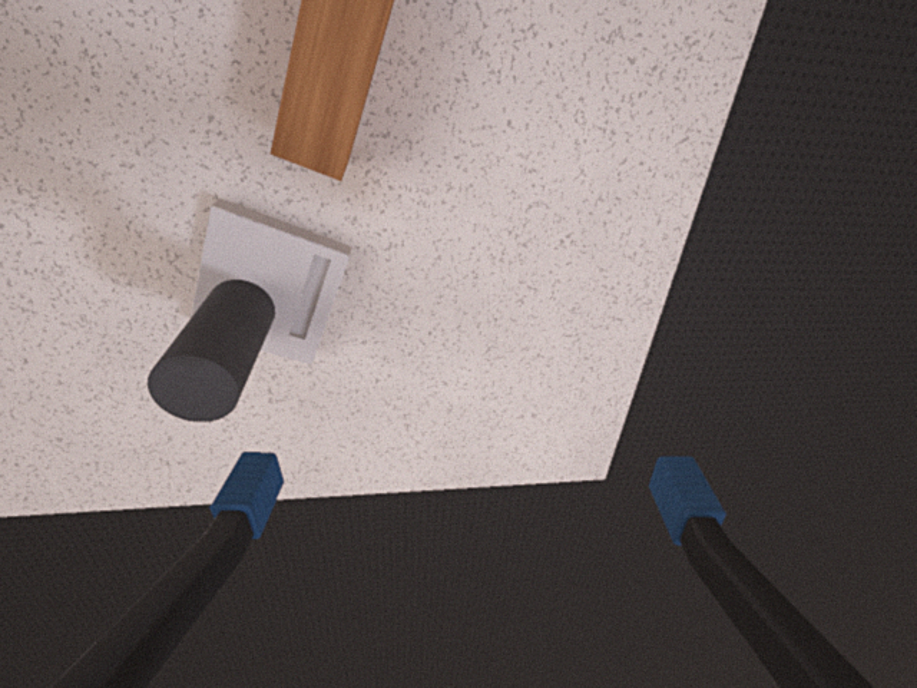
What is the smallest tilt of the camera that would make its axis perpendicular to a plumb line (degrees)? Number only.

57

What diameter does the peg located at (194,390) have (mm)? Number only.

30

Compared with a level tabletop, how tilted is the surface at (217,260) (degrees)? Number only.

0

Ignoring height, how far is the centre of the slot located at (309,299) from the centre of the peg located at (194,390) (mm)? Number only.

32

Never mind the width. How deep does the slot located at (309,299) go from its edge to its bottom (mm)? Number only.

4

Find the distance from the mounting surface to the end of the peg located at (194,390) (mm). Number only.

65

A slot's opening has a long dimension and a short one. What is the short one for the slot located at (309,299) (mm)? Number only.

8

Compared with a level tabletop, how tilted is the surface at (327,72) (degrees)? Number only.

0

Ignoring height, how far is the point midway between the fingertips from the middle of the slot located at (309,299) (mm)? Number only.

60

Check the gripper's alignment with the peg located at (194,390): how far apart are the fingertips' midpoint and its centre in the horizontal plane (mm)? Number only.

92

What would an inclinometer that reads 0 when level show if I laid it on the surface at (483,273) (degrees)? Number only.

0

